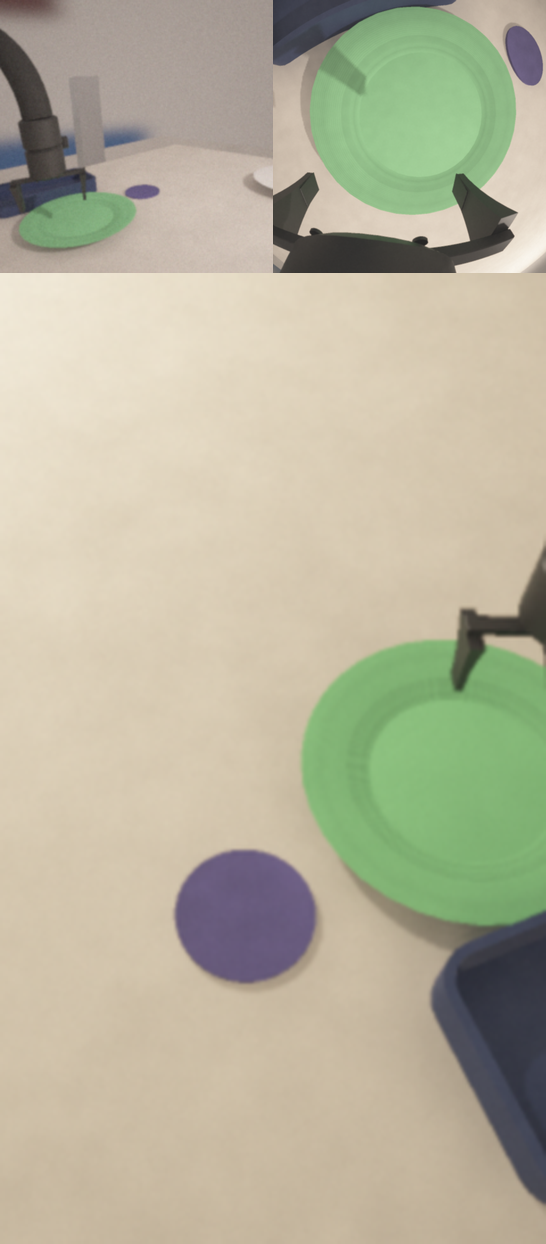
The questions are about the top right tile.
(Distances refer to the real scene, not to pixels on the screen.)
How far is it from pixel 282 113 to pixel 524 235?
60.6 cm

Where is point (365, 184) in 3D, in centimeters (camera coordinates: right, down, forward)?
(-4.6, 5.1, 14.7)

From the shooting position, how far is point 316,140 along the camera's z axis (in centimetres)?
12.5

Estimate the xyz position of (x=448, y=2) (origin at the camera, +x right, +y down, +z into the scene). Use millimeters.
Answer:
(49, -150, 115)

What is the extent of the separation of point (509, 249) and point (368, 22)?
1.949 ft

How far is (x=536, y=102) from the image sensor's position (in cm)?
16.7

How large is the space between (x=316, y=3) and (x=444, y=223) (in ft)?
1.113

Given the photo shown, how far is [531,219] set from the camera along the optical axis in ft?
0.836

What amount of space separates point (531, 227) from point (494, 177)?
330 millimetres

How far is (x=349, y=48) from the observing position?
11.1 cm

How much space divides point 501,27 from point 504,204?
0.901 ft

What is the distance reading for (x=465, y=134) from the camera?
0.157 metres

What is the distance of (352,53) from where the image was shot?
0.371ft

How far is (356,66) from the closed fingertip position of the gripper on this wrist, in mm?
105

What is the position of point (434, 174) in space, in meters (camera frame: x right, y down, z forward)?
(0.029, 0.044, 0.164)

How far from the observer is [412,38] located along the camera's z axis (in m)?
0.120

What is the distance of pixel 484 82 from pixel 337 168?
0.590 ft

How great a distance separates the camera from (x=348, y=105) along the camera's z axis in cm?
12.9

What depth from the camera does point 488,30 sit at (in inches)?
5.24

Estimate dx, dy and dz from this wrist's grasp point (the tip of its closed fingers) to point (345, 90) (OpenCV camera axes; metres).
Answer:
(-0.040, -0.077, 0.025)
